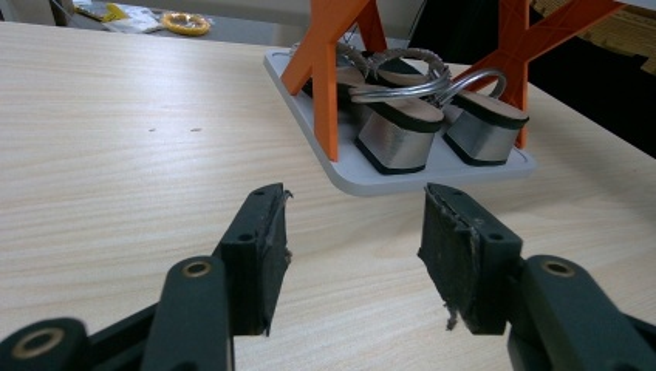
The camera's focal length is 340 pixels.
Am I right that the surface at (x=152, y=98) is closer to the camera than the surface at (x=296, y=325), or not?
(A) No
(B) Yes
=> A
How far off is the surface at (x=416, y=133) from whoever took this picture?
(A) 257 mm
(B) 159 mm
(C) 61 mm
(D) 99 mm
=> A
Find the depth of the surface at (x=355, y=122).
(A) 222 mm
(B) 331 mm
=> B
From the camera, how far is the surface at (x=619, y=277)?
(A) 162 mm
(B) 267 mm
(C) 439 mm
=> B
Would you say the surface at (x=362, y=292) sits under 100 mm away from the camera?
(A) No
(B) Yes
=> A
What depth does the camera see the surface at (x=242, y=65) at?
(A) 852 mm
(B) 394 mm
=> B
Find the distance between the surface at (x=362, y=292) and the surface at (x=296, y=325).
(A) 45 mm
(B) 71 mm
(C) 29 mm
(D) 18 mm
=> A
